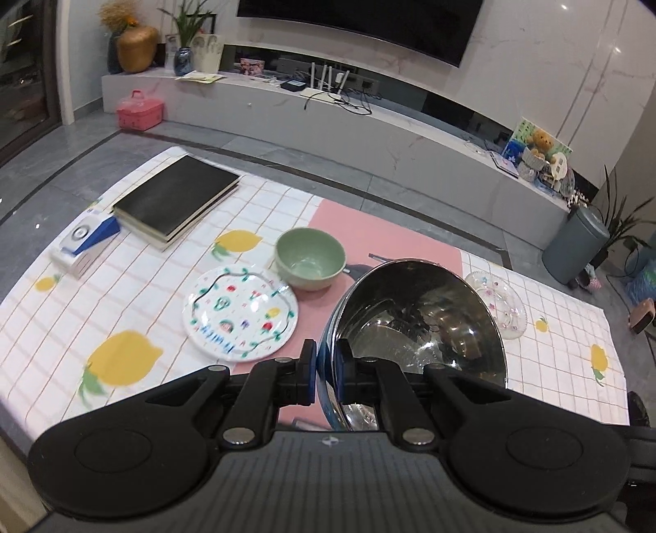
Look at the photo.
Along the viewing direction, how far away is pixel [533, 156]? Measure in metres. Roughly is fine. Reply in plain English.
It's 1.3m away.
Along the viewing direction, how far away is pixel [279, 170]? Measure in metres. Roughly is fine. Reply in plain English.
It's 1.4m away.
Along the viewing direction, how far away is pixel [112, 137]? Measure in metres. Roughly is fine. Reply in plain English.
It's 1.4m away.
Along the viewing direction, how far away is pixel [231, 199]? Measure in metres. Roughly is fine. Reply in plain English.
It's 0.5m away.
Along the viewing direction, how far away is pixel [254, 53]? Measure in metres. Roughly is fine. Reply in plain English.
It's 1.4m away.
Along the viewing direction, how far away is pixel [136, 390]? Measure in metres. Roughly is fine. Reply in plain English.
It's 0.3m away.
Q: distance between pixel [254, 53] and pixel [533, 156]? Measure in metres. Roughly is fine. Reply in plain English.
Estimated: 1.7m.
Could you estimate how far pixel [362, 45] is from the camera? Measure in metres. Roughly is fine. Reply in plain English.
The depth is 1.3m.
